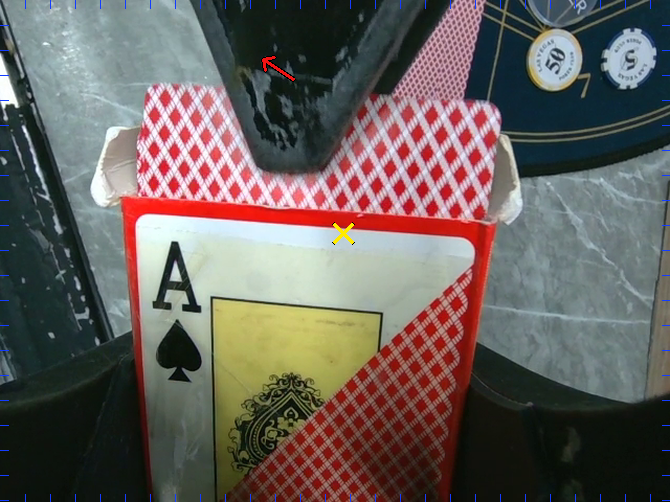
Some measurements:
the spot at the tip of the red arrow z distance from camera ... 67 millimeters
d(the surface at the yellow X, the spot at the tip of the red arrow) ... 30 millimeters
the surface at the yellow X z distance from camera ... 76 millimeters
